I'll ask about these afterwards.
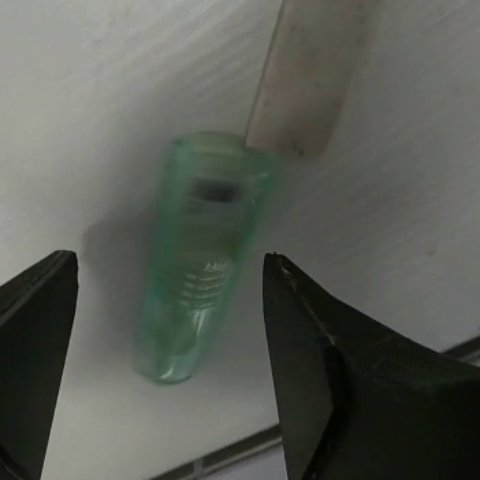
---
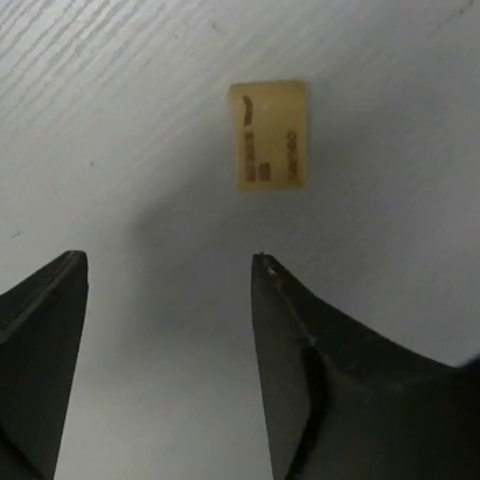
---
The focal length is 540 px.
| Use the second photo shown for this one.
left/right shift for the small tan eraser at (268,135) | 3.0cm right |
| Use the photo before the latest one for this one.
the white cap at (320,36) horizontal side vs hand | right |
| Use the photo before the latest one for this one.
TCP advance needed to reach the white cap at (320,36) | 2.3cm |
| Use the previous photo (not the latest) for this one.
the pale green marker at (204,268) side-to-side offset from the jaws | 1.0cm right |
